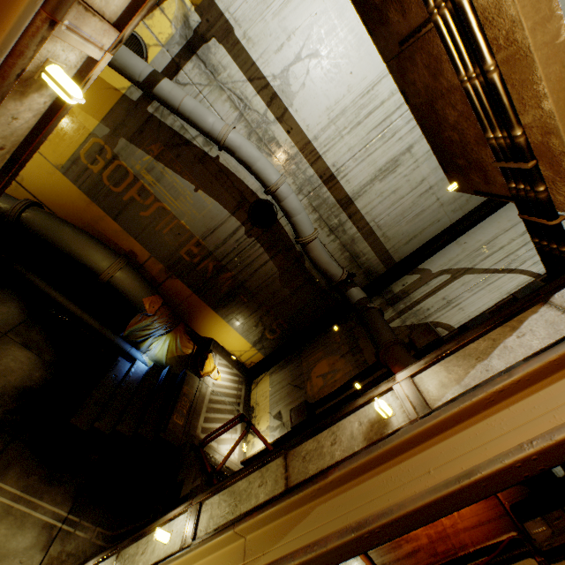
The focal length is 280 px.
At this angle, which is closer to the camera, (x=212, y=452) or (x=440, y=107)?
(x=440, y=107)

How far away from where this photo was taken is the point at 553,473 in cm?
356

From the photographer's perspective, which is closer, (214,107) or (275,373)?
(214,107)

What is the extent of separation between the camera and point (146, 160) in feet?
24.0

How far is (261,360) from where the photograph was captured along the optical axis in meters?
10.0

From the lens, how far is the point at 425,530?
157 inches

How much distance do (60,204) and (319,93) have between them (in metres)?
7.39

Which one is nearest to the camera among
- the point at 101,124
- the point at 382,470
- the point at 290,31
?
the point at 382,470

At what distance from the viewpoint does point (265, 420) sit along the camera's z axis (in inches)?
312

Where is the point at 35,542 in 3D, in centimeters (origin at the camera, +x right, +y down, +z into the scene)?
(-383, 404, 439)

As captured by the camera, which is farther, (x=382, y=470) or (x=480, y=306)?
(x=480, y=306)

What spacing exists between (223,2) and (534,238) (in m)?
7.51

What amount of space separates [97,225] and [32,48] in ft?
25.5

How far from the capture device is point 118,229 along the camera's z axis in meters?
8.00

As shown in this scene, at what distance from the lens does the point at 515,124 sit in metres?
2.40

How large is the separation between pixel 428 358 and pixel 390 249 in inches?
249

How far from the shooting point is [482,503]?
12.5ft

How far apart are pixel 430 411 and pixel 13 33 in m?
3.44

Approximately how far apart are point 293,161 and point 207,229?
304cm

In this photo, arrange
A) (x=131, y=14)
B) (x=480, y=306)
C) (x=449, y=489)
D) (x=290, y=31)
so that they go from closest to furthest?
(x=131, y=14)
(x=449, y=489)
(x=480, y=306)
(x=290, y=31)

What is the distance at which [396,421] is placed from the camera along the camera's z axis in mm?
2629

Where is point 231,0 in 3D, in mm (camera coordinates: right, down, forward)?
(-1096, -6092, 6102)

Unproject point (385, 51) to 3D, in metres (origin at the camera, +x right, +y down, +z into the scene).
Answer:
(1.22, -2.75, 3.36)
